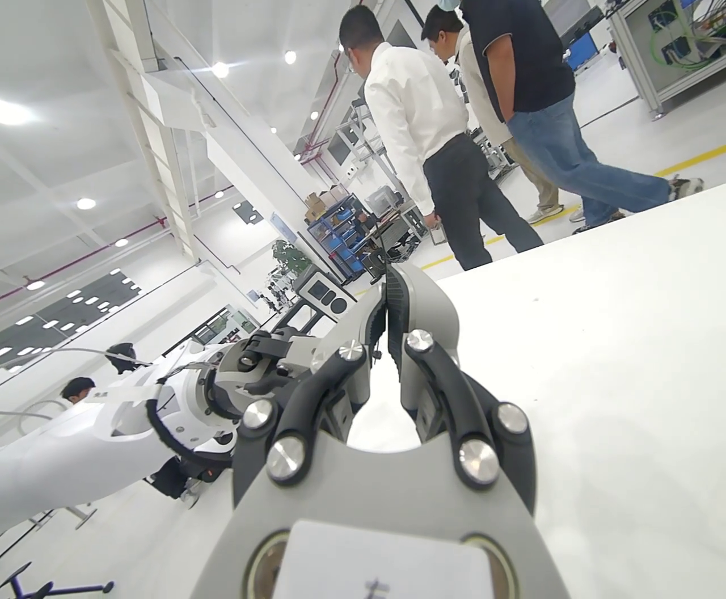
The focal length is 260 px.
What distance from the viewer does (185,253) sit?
6.406m

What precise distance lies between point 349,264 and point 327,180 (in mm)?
3251

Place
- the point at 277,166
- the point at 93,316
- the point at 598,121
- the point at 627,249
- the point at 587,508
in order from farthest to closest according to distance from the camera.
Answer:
the point at 93,316, the point at 277,166, the point at 598,121, the point at 627,249, the point at 587,508

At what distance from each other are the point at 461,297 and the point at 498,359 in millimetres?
222

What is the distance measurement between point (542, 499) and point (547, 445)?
0.147 ft

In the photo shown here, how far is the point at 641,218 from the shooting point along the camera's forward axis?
1.266ft

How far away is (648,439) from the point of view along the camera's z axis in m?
0.199

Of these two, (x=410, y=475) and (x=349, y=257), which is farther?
(x=349, y=257)

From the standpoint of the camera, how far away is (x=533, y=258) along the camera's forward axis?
0.496 m

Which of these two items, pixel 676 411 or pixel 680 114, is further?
pixel 680 114

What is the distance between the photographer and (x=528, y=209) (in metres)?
2.460

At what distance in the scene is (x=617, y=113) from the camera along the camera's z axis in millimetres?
2787

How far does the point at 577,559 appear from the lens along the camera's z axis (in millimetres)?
176

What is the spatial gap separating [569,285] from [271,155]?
4899mm

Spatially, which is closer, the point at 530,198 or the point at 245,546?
the point at 245,546

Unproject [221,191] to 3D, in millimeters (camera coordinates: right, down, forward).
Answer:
(-4085, -2220, 6295)

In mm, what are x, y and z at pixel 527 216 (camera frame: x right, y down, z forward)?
(1345, -597, 2371)

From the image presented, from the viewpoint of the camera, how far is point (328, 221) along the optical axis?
14.327ft

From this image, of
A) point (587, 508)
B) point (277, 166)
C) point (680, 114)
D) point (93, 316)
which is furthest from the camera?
point (93, 316)

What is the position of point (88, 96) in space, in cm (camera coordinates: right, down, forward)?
(-426.0, -263.5, 359.0)

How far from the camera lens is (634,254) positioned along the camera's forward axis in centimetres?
34.5

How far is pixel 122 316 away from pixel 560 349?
7856 mm

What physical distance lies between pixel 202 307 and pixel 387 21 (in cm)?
753.8
